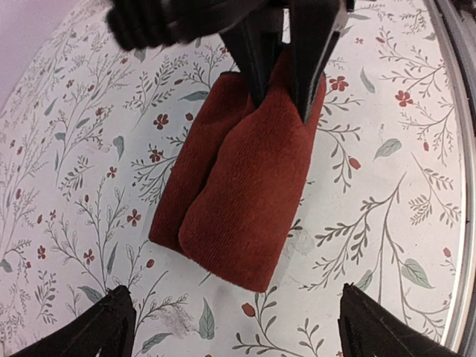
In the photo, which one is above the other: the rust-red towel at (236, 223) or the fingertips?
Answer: the rust-red towel at (236, 223)
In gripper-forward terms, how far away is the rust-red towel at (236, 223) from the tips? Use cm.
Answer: 4.0 cm
